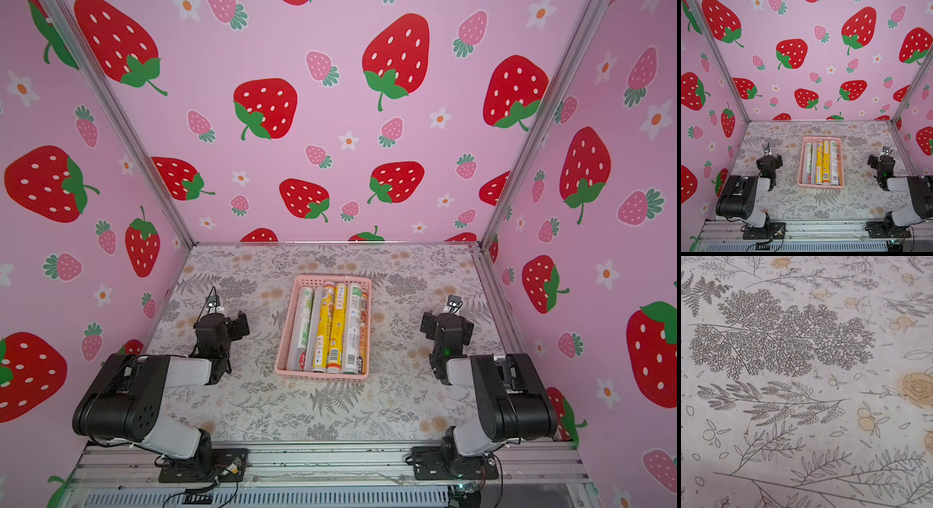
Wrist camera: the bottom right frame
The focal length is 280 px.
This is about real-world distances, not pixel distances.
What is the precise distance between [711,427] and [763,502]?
0.056 metres

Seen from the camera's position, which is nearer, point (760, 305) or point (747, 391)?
point (747, 391)

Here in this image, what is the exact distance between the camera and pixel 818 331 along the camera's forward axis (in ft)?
0.770

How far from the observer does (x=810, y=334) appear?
0.232m

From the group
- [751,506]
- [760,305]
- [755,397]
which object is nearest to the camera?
[751,506]

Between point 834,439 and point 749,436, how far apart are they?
54 mm

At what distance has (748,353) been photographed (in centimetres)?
21.6

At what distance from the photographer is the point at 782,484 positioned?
0.164 metres

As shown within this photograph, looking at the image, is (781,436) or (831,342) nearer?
(781,436)

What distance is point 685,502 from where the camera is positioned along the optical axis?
151mm

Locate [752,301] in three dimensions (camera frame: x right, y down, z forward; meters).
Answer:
(-0.052, -0.070, 0.252)

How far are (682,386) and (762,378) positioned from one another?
6.0cm

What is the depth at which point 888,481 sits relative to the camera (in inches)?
6.75

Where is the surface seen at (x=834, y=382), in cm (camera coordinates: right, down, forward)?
(1.7, 0.0, 20.7)

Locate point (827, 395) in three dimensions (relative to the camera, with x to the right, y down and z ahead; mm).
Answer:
(12, 9, 200)

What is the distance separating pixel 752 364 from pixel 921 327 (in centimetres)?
14.0

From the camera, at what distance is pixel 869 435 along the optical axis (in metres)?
0.187

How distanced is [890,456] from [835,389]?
0.053 m

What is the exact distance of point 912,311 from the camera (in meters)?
0.256

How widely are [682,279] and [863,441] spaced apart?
0.228m

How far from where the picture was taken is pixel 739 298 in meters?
0.252

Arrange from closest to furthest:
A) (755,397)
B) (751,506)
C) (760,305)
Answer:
(751,506) < (755,397) < (760,305)
